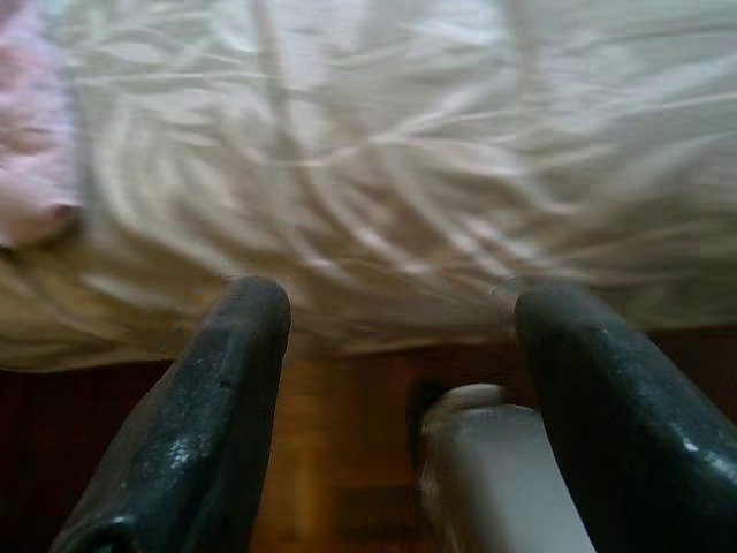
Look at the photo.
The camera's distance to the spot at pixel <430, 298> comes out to 0.279 meters.
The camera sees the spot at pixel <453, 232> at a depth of 0.255 meters.
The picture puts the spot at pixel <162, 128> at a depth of 0.274 meters.
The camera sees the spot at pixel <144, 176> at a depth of 0.272 meters.
